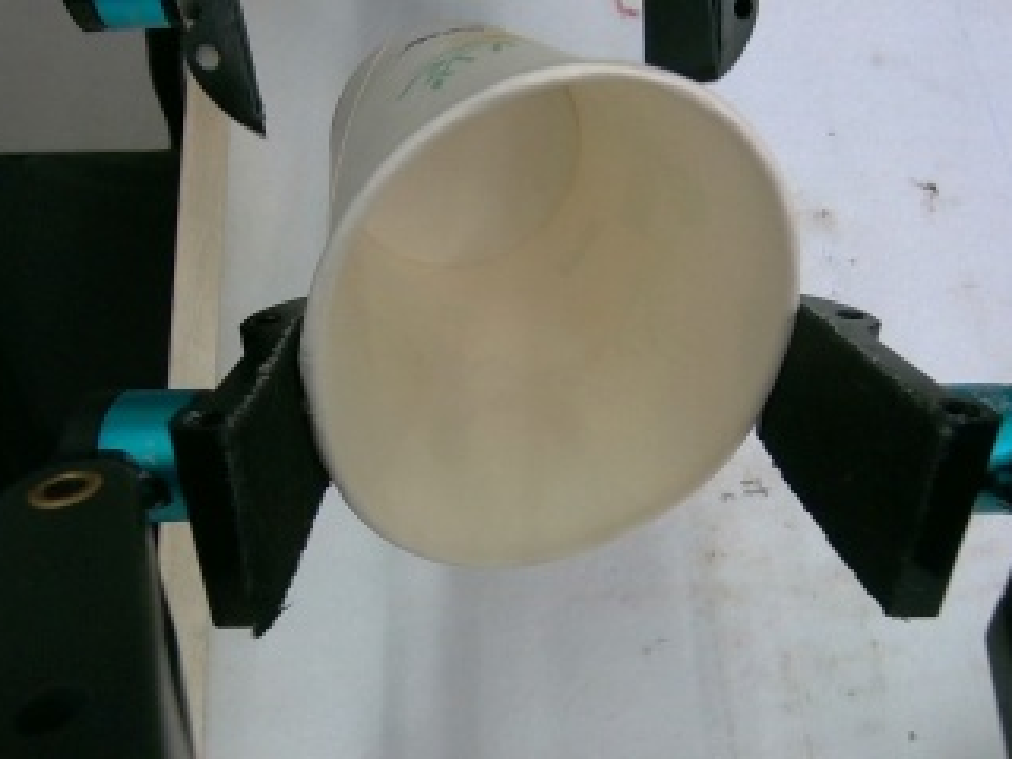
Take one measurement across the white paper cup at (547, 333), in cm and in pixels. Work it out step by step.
True size ≈ 6.8 cm
Edge pixels: (515, 561), (587, 60)
Size in the image = sqrt((587 - 515)^2 + (561 - 60)^2) = 506 px
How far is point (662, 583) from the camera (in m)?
0.20
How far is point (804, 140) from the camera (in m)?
0.26
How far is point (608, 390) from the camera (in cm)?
12.2
